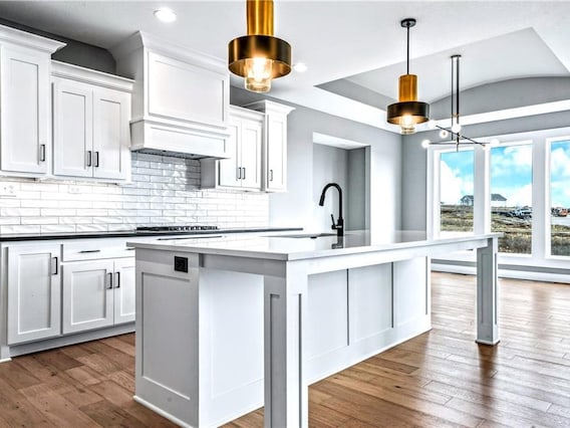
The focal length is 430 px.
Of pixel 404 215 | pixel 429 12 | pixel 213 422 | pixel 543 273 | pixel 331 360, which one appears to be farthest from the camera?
pixel 404 215

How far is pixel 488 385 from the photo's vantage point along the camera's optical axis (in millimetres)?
2508

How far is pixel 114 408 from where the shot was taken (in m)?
2.25

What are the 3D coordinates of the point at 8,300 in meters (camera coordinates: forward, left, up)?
(3.08, 1.93, -0.61)

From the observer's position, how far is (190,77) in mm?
4176

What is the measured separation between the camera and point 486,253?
3425 mm

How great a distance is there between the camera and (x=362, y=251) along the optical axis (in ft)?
6.54

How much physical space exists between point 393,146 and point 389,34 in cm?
448

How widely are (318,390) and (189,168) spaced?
308cm

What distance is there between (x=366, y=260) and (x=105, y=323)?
96.5 inches

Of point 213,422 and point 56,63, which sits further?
point 56,63

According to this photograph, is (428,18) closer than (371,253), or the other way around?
(371,253)

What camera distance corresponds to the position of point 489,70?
5942 millimetres

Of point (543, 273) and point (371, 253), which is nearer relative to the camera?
point (371, 253)

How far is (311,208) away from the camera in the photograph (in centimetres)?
656

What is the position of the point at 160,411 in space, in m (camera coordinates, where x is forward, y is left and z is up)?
(2.17, 0.62, -0.98)

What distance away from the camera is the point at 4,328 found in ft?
10.1

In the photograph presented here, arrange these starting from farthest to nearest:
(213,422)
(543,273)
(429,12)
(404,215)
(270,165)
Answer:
(404,215)
(543,273)
(270,165)
(429,12)
(213,422)

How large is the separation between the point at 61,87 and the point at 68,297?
65.8 inches

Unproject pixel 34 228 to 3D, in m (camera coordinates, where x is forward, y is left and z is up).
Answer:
(3.65, 2.07, -0.12)

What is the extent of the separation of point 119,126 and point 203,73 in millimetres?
967

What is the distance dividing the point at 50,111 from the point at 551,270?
22.2 ft

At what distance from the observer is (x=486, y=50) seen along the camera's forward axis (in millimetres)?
5145
